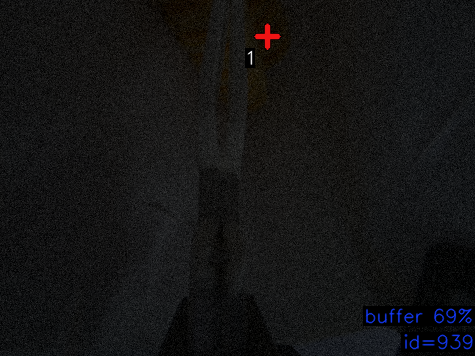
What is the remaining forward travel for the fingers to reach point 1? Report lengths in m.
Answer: 0.184 m
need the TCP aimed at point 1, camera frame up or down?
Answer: up
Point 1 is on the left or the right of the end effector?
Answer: right
